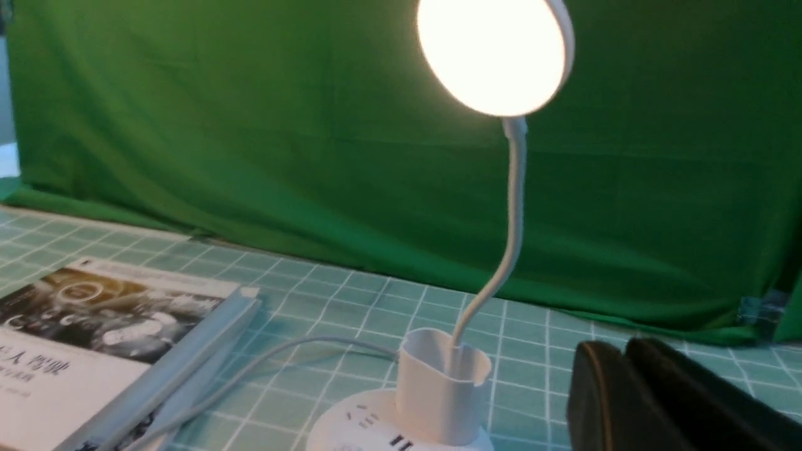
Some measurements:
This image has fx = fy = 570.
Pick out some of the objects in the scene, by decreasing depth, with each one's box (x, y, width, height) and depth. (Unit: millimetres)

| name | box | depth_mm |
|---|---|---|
| green cloth | [6, 0, 796, 344] | 585 |
| magazine | [0, 258, 258, 193] | 470 |
| white desk lamp | [306, 0, 269, 451] | 280 |

